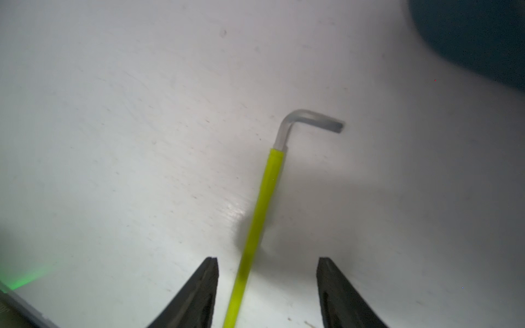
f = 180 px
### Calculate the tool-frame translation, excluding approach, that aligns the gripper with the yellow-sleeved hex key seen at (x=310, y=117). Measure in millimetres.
You'd move 26 millimetres right and 63 millimetres up.

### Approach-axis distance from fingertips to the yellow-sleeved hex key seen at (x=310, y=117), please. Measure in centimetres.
Around 3.9 centimetres forward.

